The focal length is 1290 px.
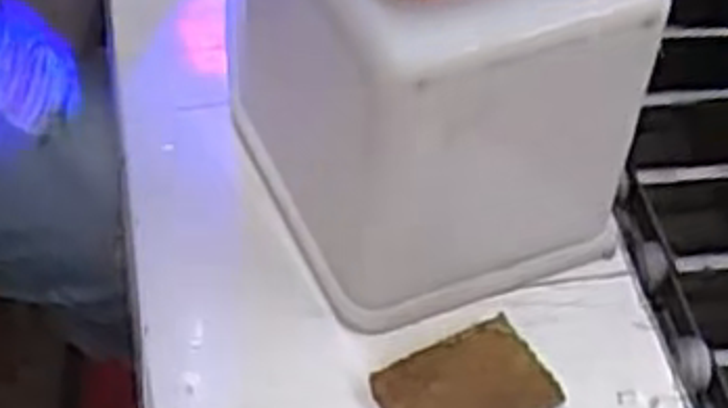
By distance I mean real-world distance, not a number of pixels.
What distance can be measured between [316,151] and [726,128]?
282 mm

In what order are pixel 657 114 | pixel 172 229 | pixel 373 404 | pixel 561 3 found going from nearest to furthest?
pixel 561 3 → pixel 373 404 → pixel 172 229 → pixel 657 114

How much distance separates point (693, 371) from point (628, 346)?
0.189 ft

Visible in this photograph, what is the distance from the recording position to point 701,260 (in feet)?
2.218

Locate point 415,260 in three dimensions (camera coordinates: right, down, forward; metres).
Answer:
(0.022, 0.024, 0.565)

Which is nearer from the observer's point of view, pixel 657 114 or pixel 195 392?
pixel 195 392

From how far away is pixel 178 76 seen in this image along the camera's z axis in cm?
69.7

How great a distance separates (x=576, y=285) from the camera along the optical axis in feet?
2.011

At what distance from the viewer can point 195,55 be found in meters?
0.701

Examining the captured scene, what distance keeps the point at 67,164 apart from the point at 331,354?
0.263m

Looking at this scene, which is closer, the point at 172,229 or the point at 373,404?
the point at 373,404

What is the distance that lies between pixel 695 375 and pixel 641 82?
16.1cm

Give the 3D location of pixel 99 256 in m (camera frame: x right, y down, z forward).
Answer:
(-0.159, 0.031, 0.766)

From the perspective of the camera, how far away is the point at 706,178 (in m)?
0.718

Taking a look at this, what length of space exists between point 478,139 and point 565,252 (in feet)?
0.363

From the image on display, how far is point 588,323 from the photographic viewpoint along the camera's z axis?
0.597 metres

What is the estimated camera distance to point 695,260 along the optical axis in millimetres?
676

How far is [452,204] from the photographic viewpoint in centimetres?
54.9

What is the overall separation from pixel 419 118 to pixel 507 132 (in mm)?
52

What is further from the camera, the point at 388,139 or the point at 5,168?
the point at 5,168

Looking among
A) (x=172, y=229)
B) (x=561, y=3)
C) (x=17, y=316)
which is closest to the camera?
(x=561, y=3)

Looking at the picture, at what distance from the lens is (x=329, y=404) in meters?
0.558

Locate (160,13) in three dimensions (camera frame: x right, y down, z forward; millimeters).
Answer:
(-114, -107, 713)
